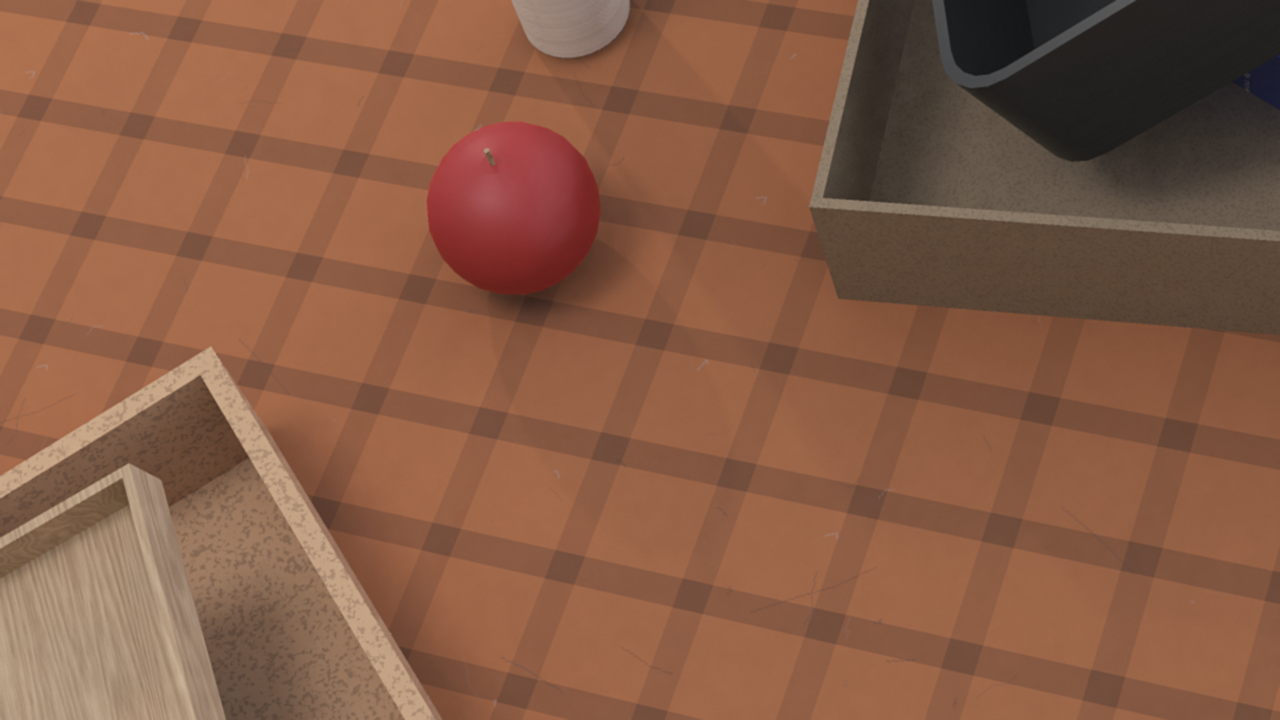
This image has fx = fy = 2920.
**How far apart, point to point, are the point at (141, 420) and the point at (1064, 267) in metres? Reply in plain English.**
The point at (141, 420) and the point at (1064, 267) sit about 0.40 meters from each other.

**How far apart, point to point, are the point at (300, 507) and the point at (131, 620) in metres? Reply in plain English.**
The point at (300, 507) and the point at (131, 620) sit about 0.08 meters from each other.

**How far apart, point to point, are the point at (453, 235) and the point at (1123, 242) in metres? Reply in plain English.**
The point at (453, 235) and the point at (1123, 242) sit about 0.30 meters from each other.

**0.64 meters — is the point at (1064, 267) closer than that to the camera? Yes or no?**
no

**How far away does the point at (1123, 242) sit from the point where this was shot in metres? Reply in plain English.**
The point at (1123, 242) appears at a camera distance of 1.21 meters.

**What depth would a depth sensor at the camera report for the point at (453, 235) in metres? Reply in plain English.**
The point at (453, 235) appears at a camera distance of 1.30 meters.

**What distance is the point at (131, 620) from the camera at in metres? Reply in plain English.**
The point at (131, 620) sits 1.19 meters from the camera.

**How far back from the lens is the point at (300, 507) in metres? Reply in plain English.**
From where the picture was taken, the point at (300, 507) is about 1.22 meters away.

